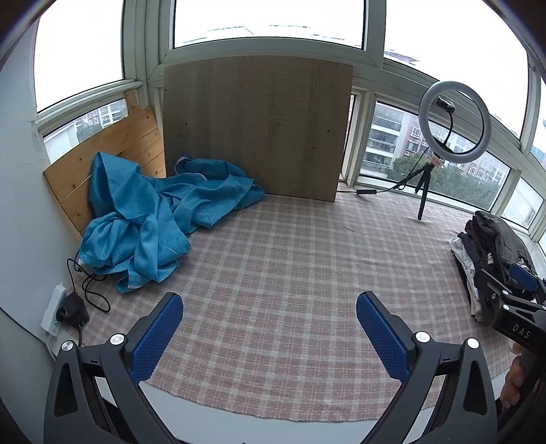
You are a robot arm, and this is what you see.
Give me the range from the camera to the crumpled blue fabric at (154, 219). (Unit: centimetres) 39.0 cm.
What's the z-distance of the cloth at (290, 273) from the camera in centimetres? 42.0 cm.
Which one is less deep in the scene, the spot at pixel (383, 341) or the spot at pixel (260, 119)? The spot at pixel (383, 341).
Estimate, in the real 3D scene, the distance from the wooden board at (256, 126) to the cloth at (290, 273). (Unit: centimetres) 38.8 cm.
Find the distance between the wooden board at (256, 126) and the camera. (Unit: centimetres) 51.9 cm.
Estimate the camera's range to the spot at pixel (417, 230). (Unit: centimetres) 53.7 cm.
